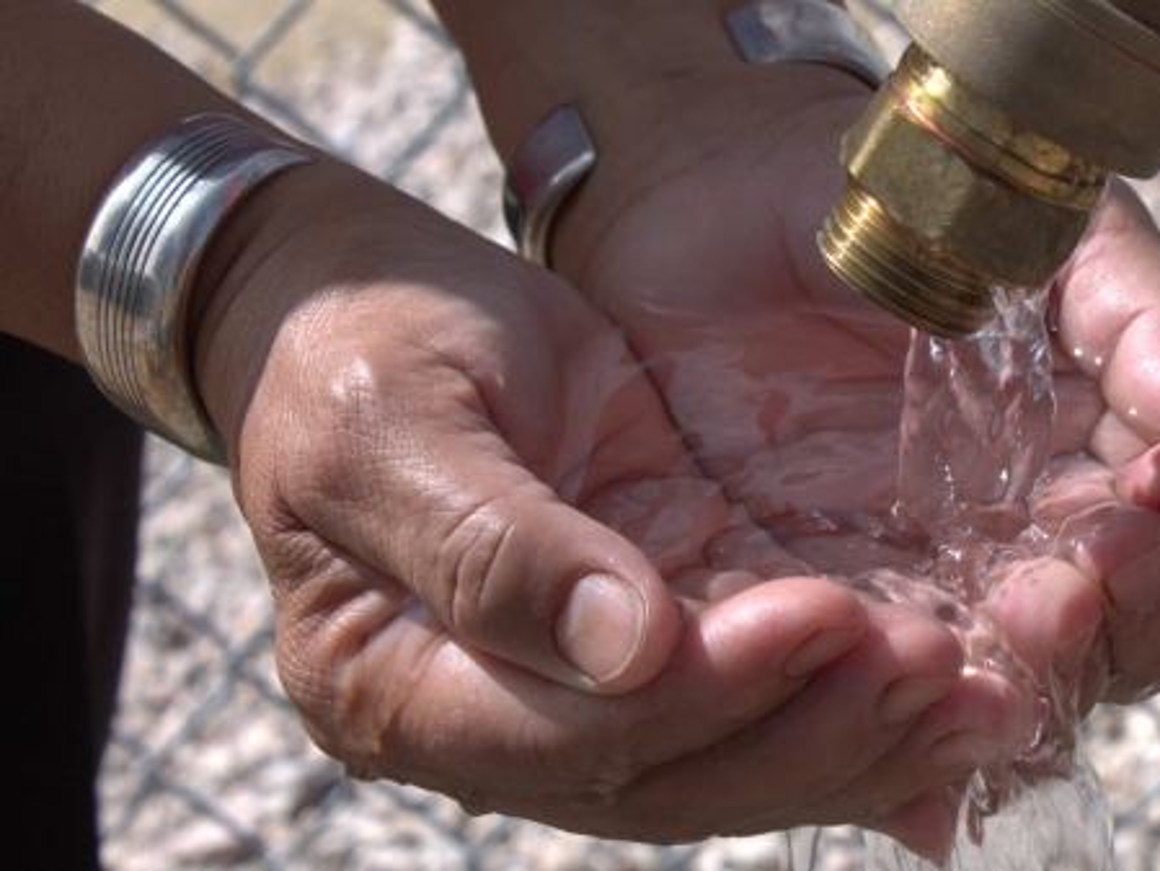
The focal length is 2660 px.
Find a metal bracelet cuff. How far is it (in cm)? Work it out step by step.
Pixel: (164, 270)
Opposite edges: (130, 414), (200, 117)
Size in pixels = sqrt((200 - 130)^2 + (414 - 117)^2) = 305 px
Real size ≈ 4.7 cm
Depth = focal length * real size / size in pixels = 2660 * 4.7 / 305 = 41.0 cm
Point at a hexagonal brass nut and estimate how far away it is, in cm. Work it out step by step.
Pixel: (959, 200)
Opposite edges: (848, 133), (1060, 264)
Size in pixels = sqrt((1060 - 848)^2 + (264 - 133)^2) = 249 px
Real size ≈ 3.4 cm
Depth = focal length * real size / size in pixels = 2660 * 3.4 / 249 = 36.3 cm
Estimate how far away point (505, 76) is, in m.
0.504
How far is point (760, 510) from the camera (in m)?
0.445
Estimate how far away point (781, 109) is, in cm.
48.6
